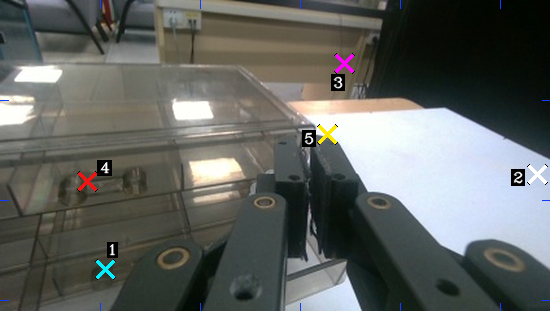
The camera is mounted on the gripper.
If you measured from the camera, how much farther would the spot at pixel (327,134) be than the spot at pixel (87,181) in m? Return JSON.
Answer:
{"estimate_m": 0.278}
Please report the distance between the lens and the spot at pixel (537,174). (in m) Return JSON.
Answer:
{"estimate_m": 0.391}
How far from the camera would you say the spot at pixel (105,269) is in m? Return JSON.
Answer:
{"estimate_m": 0.164}
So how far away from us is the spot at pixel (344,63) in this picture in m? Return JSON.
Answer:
{"estimate_m": 1.570}
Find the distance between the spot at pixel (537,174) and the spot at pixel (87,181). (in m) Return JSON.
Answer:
{"estimate_m": 0.525}
